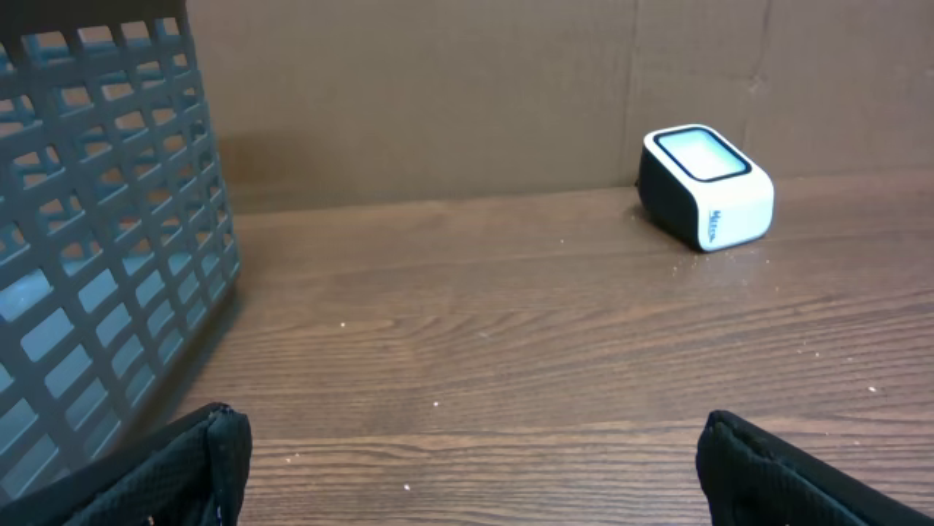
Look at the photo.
> nearer the camera? the scanner @ x=707, y=186 or the basket @ x=88, y=250
1) the basket 2) the scanner
1
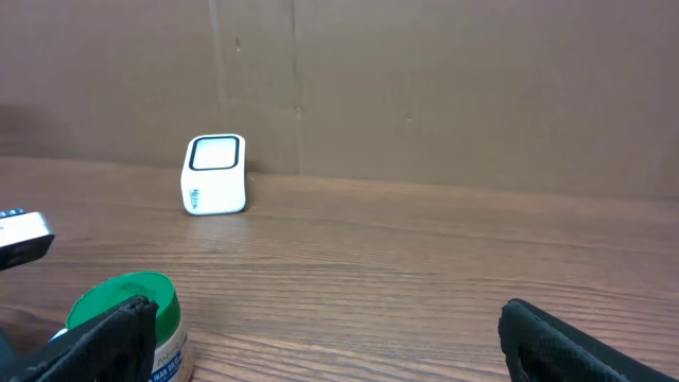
> nearer the camera? the scanner @ x=215, y=174 or the jar @ x=138, y=285
1) the scanner 2) the jar
2
